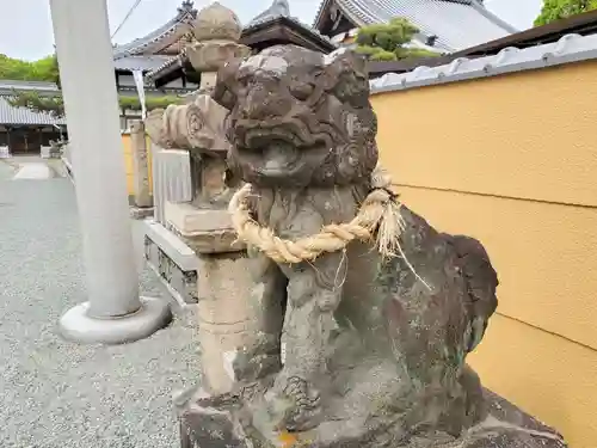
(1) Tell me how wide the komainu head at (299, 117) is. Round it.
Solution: 13in
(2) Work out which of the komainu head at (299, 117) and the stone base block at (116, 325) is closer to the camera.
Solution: the komainu head
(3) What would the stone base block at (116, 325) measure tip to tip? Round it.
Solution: 21in
